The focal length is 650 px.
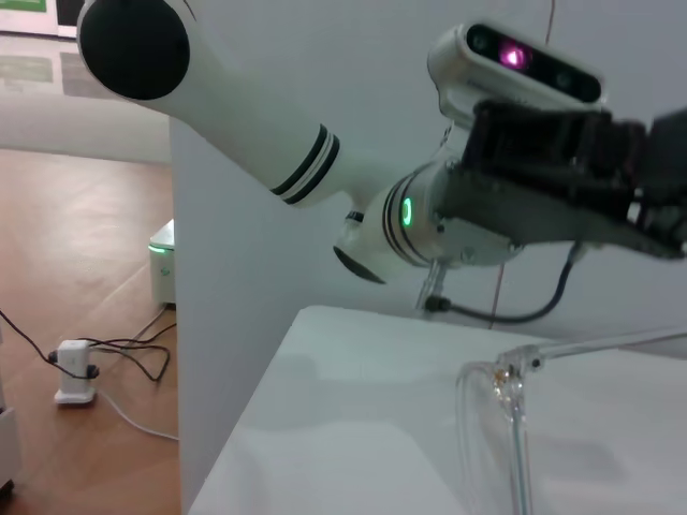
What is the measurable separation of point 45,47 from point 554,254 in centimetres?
501.4

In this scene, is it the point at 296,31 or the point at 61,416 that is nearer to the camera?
the point at 296,31

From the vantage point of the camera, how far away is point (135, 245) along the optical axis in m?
2.652

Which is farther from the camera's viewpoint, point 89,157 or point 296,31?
point 89,157

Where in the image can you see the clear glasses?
(505, 392)

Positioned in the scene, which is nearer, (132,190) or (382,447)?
(382,447)

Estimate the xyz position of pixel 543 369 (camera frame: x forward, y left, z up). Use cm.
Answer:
(66.7, -19.7, -11.3)

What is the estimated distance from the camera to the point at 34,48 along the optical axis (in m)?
4.824

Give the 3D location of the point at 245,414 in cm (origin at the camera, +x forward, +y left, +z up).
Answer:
(55.4, 9.0, -13.2)

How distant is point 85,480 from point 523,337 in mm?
1136

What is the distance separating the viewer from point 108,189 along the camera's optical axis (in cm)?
320.3

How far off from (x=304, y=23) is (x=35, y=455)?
1.293 m

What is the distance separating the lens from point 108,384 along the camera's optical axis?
1.787m

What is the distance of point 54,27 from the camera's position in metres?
4.783

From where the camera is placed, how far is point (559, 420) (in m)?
0.587

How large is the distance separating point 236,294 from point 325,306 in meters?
0.116

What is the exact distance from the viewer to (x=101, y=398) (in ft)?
5.685

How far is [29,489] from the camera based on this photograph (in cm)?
142.1
